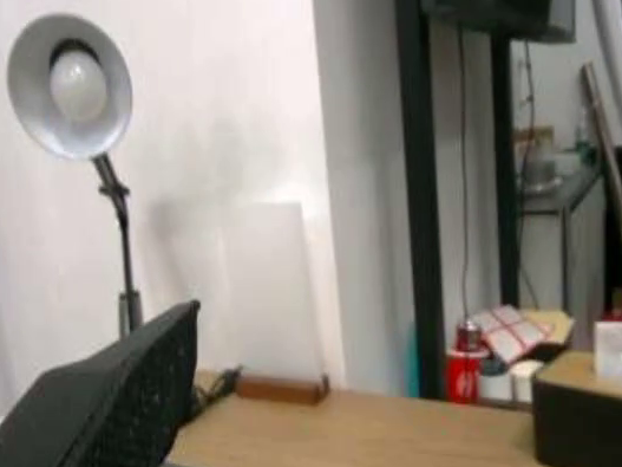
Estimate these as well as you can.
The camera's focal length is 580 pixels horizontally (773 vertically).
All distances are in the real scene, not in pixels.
Going straight from pixel (x=531, y=439) to pixel (x=246, y=202) covers 50.8 cm.
From the lens, pixel (x=370, y=17) is about 94.8 cm away.
Between pixel (x=501, y=44) and pixel (x=246, y=202), the one that comes first in depth is pixel (x=246, y=202).
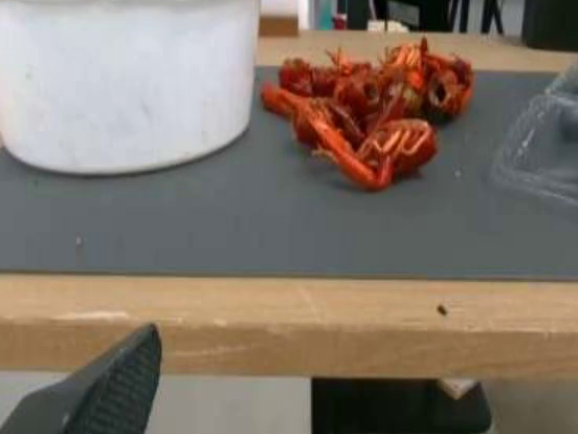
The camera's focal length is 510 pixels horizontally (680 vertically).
Going straight from pixel (x=187, y=170) to pixel (x=196, y=6) covers 8.0 cm.
From the lens, pixel (x=421, y=223) is about 28.8 cm away.
Between pixel (x=316, y=430) and pixel (x=112, y=304), the one that comes first in depth is pixel (x=112, y=304).
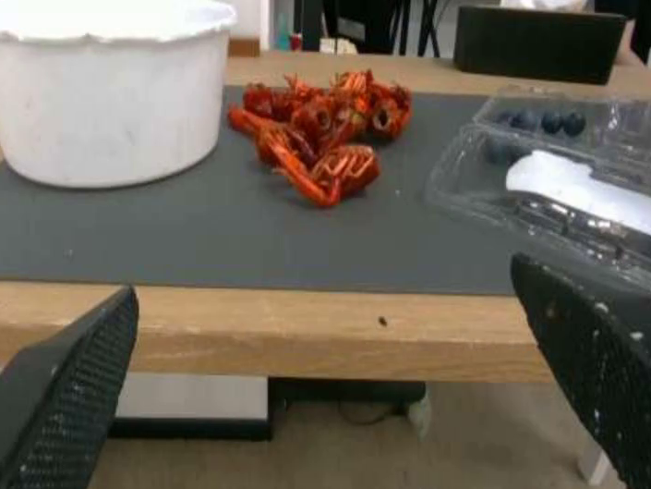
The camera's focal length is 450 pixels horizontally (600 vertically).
Going straight from pixel (x=249, y=37) to pixel (x=45, y=36) covers 54.2 cm.
From the lens, pixel (x=44, y=175) is about 32.1 cm away.
Between pixel (x=108, y=109) and pixel (x=249, y=37), the one that comes first in depth is pixel (x=108, y=109).
